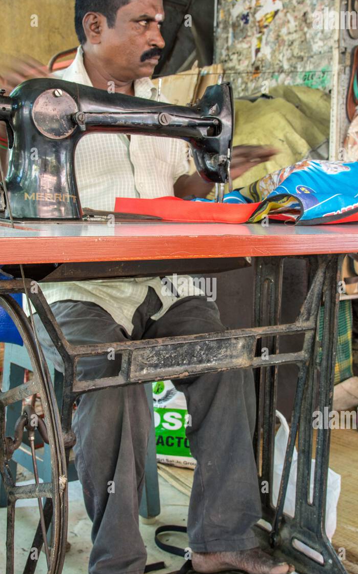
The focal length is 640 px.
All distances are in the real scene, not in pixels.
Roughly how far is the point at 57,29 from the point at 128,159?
1.94 m

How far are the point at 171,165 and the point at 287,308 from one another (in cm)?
113

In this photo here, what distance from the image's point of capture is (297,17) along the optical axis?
11.2 feet

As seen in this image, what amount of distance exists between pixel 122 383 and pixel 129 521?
1.39ft

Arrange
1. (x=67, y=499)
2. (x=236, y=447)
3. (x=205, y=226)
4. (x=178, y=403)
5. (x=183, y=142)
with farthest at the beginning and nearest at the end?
(x=178, y=403)
(x=183, y=142)
(x=236, y=447)
(x=205, y=226)
(x=67, y=499)

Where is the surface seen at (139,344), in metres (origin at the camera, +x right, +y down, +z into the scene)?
(-0.08, 0.12, 1.31)

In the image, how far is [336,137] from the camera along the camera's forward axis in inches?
128

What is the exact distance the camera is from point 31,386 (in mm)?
1150

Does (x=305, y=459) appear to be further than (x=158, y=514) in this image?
No

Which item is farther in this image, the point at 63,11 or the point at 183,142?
the point at 63,11

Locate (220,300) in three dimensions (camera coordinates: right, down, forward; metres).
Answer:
(0.20, 0.07, 3.13)

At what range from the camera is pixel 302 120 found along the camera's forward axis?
3280 mm

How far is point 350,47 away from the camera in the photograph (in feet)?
10.6

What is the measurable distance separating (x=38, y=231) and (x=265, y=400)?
3.69 ft

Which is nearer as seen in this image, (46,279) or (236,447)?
(46,279)

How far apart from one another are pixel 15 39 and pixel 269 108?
136 centimetres

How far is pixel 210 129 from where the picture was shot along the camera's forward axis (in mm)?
1656

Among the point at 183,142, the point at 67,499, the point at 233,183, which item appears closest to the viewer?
the point at 67,499

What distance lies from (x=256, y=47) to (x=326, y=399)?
2560 millimetres

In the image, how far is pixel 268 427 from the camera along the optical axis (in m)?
1.95

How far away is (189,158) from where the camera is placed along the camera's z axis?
7.20ft

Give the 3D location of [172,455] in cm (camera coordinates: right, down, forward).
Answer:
(-3, 71, 268)

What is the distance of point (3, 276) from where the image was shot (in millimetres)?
1236
